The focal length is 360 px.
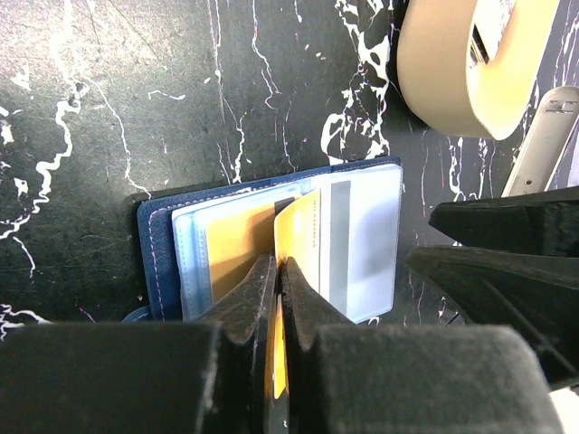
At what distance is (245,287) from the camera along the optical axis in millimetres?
107

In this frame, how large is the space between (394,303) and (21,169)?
0.238 m

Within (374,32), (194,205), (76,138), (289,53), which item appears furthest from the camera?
(374,32)

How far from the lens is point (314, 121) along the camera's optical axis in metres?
0.168

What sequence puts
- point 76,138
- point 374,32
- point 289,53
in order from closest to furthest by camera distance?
point 76,138, point 289,53, point 374,32

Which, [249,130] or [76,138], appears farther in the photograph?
[249,130]

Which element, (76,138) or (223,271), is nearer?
(76,138)

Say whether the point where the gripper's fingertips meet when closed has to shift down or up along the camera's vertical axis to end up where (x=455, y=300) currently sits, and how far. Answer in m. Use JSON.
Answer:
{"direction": "down", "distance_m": 0.021}

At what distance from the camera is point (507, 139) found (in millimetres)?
337

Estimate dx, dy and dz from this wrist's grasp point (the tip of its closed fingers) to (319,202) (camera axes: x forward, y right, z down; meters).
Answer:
(0.023, 0.019, -0.027)

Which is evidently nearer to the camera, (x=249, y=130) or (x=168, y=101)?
(x=168, y=101)

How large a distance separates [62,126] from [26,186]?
0.020m

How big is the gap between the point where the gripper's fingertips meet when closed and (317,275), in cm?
4.5

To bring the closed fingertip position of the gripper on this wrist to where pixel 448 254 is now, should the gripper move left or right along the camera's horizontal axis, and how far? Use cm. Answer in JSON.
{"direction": "right", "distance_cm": 7.9}

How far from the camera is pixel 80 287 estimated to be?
11.7 centimetres

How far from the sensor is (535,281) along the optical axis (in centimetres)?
14.3

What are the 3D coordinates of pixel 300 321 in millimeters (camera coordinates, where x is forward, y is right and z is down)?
(80, 4, 23)

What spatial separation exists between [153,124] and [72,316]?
7.0 centimetres

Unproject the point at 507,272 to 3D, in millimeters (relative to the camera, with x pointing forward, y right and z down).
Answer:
(149, 95, 22)

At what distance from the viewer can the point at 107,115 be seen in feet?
0.362

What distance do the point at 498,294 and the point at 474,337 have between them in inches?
5.80

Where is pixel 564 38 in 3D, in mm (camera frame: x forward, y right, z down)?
(379, 304, -196)

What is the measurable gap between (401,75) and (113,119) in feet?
0.492

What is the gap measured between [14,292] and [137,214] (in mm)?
42

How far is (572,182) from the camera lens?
21.89 inches

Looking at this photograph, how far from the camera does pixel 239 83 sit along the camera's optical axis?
0.452ft

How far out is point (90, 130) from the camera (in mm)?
108
